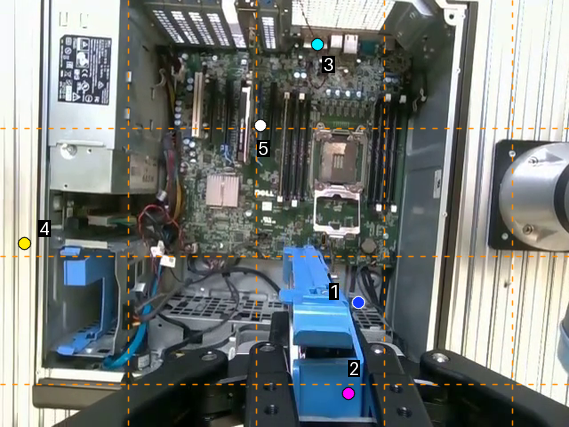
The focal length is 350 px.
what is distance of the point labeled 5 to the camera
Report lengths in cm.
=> 49.2 cm.
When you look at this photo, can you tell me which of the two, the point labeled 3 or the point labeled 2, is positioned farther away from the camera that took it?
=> The point labeled 3.
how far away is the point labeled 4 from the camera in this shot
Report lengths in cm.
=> 35.3 cm.
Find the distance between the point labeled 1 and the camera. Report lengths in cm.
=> 52.8 cm.
